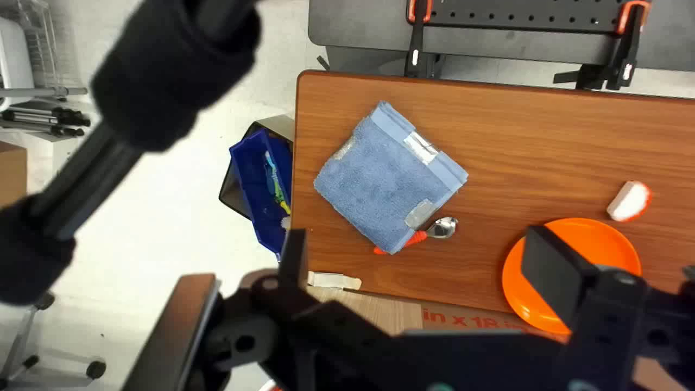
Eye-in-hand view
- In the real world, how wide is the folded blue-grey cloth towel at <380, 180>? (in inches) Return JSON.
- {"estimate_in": 6.4}
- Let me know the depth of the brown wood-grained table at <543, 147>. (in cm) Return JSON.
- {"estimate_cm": 55.4}
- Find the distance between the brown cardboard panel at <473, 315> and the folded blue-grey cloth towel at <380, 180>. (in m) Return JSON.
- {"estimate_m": 0.258}
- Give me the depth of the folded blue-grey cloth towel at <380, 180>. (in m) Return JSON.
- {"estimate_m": 0.567}
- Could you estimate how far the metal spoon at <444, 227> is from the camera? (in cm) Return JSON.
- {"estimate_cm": 59.6}
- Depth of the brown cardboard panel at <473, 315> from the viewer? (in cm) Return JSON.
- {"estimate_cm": 61.3}
